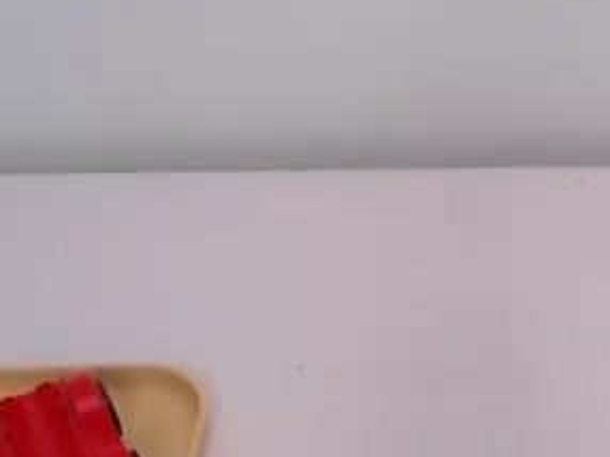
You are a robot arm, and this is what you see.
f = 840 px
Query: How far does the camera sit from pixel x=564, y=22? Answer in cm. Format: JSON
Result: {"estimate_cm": 52.0}
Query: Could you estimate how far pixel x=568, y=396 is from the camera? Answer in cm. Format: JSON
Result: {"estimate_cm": 38.2}
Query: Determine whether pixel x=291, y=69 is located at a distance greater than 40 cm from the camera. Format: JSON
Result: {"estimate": true}
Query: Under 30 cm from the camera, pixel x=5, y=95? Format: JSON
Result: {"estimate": false}
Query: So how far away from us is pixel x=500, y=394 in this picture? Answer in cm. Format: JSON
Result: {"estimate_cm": 38.9}
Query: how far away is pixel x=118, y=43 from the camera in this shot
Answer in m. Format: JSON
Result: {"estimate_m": 0.571}
